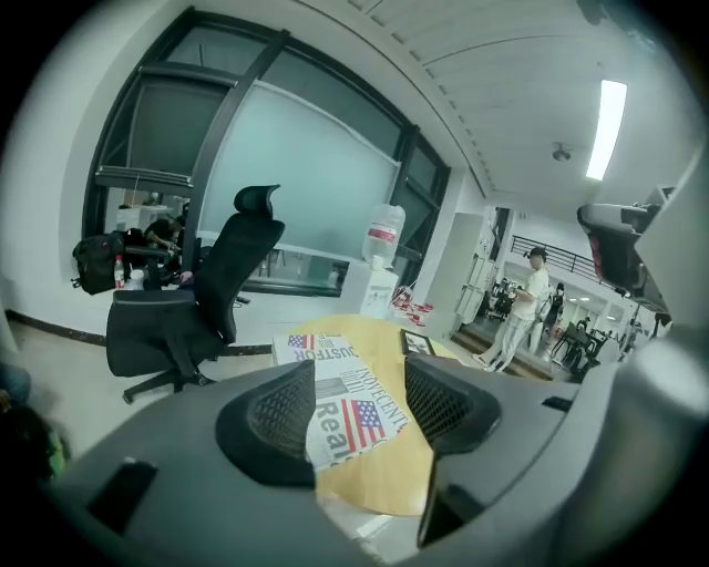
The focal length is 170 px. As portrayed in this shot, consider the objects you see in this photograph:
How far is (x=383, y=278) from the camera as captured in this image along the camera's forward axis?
1182 millimetres

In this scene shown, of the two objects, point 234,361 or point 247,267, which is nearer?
point 247,267

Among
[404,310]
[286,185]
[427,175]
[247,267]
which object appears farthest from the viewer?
[427,175]

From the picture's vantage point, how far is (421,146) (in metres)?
1.79

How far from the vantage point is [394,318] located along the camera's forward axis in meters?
1.70

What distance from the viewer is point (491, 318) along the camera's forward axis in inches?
157.33

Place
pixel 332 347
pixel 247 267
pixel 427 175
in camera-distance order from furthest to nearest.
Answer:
pixel 427 175 > pixel 247 267 > pixel 332 347

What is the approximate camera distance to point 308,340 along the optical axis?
0.34 m

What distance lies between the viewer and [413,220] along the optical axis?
2217 mm

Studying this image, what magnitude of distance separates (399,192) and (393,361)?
1.76 meters

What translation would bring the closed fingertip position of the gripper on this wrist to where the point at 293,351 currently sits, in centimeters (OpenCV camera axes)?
(-12.9, 8.1, 18.3)

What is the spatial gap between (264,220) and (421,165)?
225.2 cm

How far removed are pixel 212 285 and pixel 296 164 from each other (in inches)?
41.12

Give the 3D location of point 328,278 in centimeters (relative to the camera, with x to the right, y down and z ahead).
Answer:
(-30.3, -2.4, 178.6)

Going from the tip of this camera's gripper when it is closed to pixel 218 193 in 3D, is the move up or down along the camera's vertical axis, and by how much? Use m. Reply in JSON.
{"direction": "up", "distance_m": 0.647}

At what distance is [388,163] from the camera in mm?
1561

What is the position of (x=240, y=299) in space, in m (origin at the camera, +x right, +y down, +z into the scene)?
(-0.784, 0.128, 1.002)

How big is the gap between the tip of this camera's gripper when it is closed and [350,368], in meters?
0.22

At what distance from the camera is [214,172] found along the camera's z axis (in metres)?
0.80

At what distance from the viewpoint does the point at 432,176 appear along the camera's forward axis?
85.14 inches

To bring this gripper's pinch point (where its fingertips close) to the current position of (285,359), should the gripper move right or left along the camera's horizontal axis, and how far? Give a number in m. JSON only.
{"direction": "left", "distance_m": 0.134}

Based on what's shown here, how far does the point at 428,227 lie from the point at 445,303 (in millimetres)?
1110

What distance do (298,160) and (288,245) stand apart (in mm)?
685

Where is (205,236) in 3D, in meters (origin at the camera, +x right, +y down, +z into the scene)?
(-1.034, -0.304, 0.898)

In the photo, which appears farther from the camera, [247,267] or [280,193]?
[280,193]

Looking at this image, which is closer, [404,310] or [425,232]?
[404,310]

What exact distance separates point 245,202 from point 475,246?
2317mm
